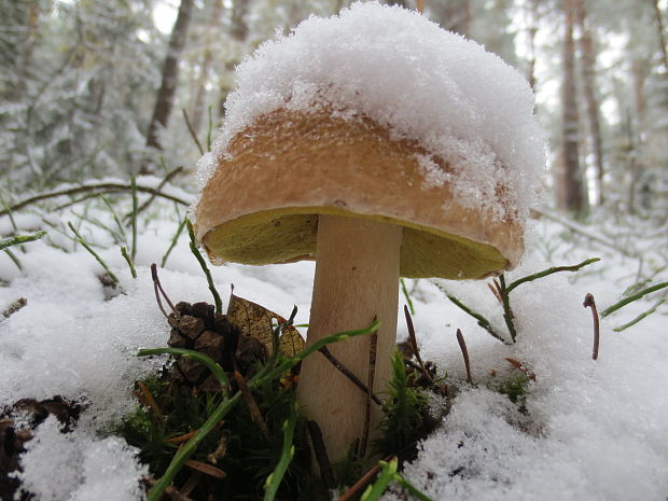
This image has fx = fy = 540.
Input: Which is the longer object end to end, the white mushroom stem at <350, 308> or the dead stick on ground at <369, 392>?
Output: white mushroom stem
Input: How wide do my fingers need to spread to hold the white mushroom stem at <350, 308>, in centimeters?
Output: 3.2
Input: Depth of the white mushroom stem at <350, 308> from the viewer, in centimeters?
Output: 20.4
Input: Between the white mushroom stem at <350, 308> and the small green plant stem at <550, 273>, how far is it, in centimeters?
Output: 7.7
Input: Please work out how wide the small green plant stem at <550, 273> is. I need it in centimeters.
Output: 0.2
